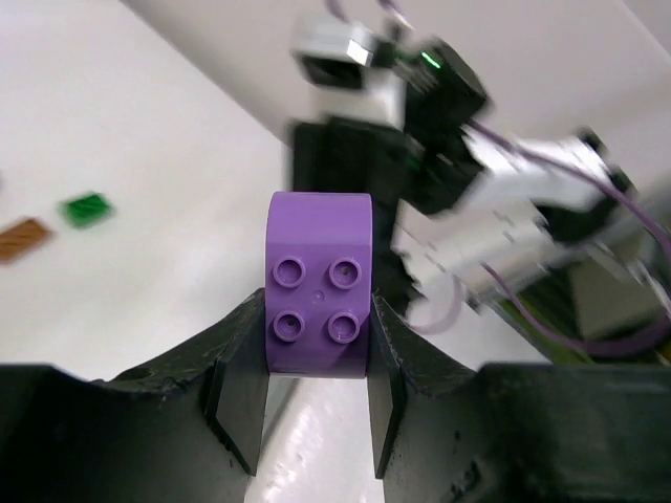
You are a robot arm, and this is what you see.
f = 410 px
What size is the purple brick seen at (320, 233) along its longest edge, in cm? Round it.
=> Approx. 6 centimeters.
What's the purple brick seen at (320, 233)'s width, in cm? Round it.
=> Approx. 3 centimeters.
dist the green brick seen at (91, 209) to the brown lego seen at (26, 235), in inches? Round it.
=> Approx. 3 inches.
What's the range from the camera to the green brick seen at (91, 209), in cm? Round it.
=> Approx. 53 centimeters.
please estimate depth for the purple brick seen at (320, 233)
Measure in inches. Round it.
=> Approx. 5 inches.
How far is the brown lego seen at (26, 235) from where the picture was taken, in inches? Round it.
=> Approx. 18 inches.
